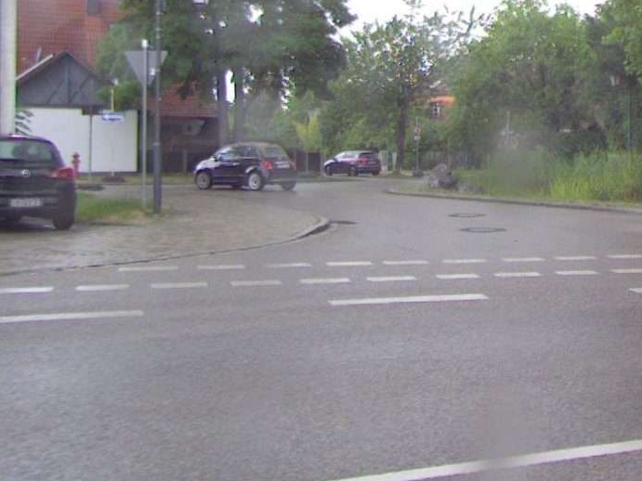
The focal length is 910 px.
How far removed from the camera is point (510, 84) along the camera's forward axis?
2029 inches

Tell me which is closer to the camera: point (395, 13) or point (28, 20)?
point (395, 13)

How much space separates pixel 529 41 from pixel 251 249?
145 ft

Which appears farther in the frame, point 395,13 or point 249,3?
point 395,13

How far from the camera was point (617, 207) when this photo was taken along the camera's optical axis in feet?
58.7

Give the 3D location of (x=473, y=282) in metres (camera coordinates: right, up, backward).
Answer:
(1.46, -0.40, -8.76)

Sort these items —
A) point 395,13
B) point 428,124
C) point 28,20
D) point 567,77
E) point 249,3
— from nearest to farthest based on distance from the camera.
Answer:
point 249,3
point 395,13
point 28,20
point 567,77
point 428,124

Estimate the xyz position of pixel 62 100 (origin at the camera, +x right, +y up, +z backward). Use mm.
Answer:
(-10680, 5828, -41450)

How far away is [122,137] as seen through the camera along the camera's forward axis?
42.3 metres

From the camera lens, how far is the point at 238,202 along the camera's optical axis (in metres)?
18.4

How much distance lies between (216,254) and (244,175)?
1883 cm

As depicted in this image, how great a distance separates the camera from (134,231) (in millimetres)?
13378

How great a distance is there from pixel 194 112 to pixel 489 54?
654 inches

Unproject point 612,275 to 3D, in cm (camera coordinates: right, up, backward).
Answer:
(296, -37, -909)

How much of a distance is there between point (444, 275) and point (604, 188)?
14350 millimetres

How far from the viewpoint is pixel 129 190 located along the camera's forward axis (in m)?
19.4

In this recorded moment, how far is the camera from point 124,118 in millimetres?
42202

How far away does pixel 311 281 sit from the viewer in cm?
897

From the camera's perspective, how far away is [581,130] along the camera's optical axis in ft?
174

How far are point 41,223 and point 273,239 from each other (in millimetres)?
4455

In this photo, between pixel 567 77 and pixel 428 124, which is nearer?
pixel 567 77

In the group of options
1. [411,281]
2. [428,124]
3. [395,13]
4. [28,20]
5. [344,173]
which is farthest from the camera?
[428,124]

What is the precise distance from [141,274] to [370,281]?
7.06ft
